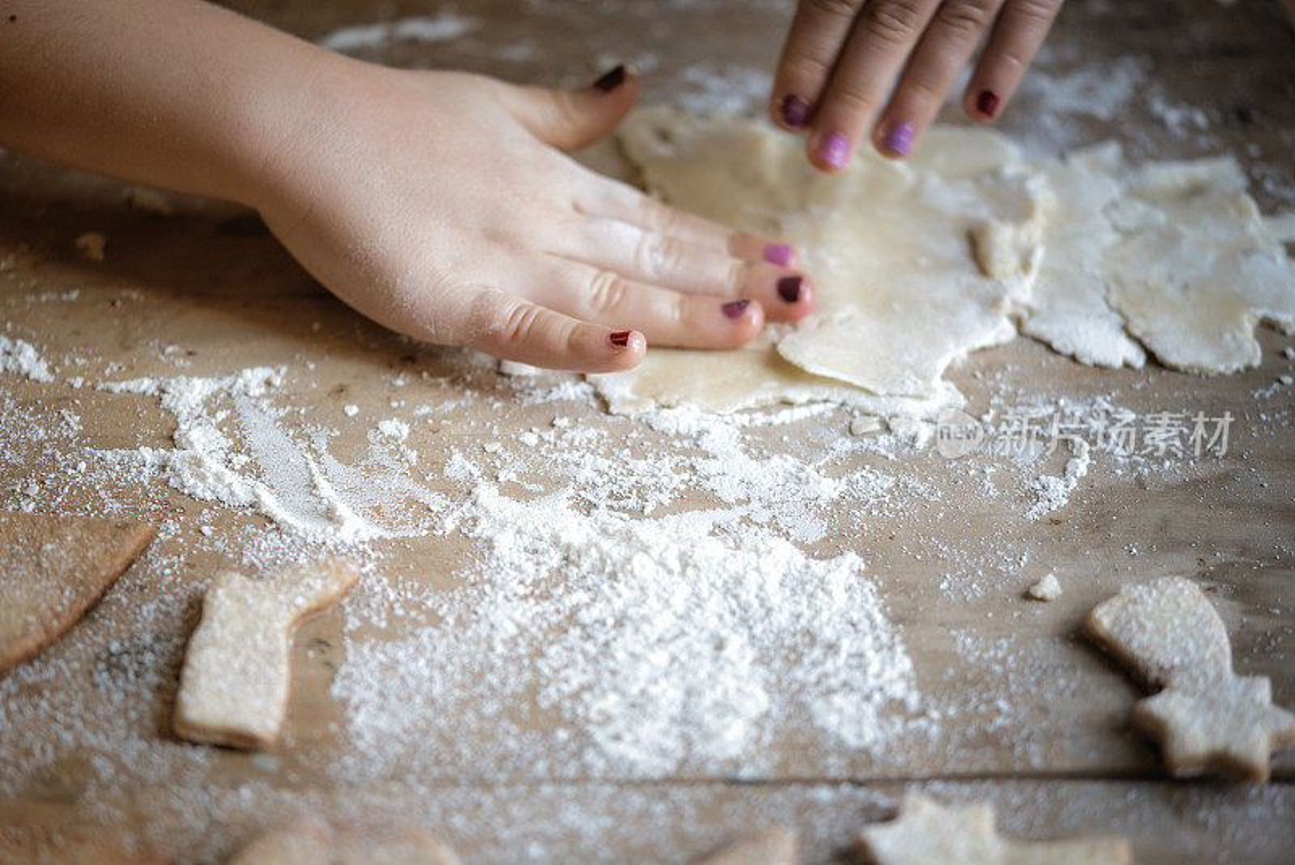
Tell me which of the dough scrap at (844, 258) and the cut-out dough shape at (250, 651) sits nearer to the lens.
cut-out dough shape
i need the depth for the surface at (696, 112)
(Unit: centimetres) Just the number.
51.9
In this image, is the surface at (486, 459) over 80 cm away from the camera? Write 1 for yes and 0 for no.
0
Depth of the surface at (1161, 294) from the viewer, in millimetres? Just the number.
445
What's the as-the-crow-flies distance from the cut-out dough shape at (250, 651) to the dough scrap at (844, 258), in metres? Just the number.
0.203
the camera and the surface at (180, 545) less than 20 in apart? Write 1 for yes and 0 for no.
1
